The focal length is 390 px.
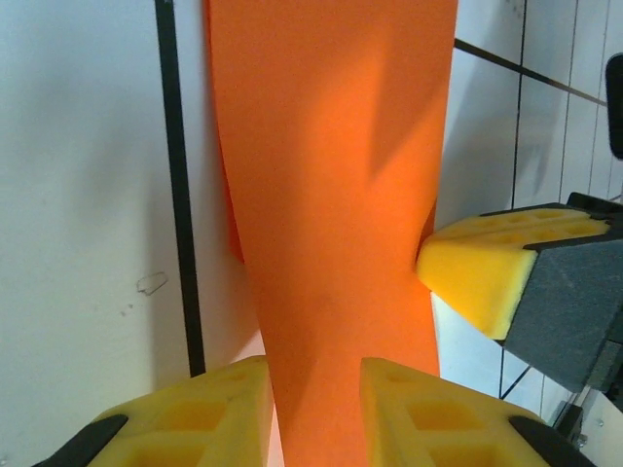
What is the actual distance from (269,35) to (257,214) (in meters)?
0.043

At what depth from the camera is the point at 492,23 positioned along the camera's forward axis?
177 mm

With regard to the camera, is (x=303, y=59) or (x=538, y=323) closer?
(x=303, y=59)

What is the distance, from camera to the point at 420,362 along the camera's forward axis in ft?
0.535

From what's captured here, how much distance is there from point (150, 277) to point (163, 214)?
13mm

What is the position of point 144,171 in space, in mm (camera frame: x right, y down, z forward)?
(-33, -13, 77)

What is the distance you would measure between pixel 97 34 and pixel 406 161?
3.96 inches

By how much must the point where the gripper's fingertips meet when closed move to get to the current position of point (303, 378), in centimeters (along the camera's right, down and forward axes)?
(-0.3, 0.8, 2.1)

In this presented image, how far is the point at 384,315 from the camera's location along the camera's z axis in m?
0.140

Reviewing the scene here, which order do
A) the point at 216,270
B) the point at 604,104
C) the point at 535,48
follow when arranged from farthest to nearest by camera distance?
the point at 604,104, the point at 535,48, the point at 216,270

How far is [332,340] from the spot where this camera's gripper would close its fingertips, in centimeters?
2.8

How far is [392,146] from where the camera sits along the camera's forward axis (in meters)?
0.131

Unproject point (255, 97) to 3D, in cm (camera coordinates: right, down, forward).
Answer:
(-1.3, -3.3, 9.1)

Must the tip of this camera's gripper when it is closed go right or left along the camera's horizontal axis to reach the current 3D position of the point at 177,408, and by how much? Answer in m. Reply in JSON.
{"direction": "left", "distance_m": 0.026}

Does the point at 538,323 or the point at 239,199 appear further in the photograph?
the point at 538,323

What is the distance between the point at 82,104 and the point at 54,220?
0.83 inches

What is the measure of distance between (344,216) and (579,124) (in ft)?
0.952

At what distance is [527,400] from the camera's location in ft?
0.964

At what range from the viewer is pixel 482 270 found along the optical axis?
0.429 ft

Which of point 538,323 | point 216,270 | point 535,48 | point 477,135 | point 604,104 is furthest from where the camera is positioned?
point 604,104

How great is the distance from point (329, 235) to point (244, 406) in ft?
0.193

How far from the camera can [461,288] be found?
0.448 ft

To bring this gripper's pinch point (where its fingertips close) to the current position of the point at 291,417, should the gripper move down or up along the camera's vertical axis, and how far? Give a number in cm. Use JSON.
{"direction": "down", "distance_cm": 1.9}

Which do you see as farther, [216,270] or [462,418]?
[216,270]

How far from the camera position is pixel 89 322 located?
7.3 centimetres

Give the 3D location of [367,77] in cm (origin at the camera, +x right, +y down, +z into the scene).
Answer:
(1.8, -4.9, 11.8)

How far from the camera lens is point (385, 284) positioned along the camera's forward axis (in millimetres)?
139
